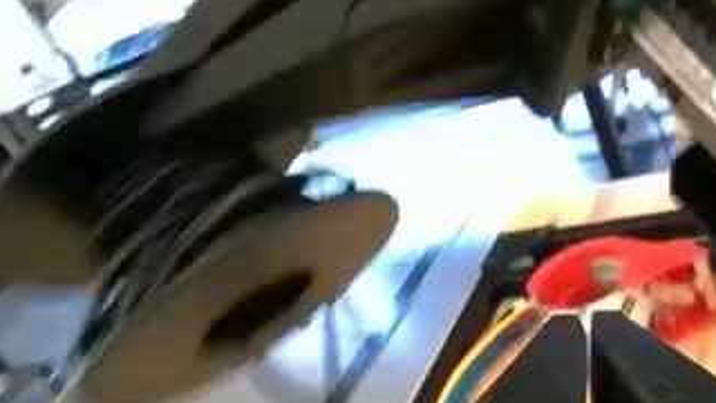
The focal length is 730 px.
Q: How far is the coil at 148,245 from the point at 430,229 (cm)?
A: Around 275.2 centimetres.
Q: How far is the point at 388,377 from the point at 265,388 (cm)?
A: Around 47.1 centimetres.
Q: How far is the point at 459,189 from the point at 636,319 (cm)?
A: Around 260.6 centimetres.
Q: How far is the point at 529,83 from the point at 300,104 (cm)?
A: Around 4.8 centimetres.
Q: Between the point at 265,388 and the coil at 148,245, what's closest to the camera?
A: The coil at 148,245 sits closer.
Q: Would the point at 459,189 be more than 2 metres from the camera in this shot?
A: Yep.
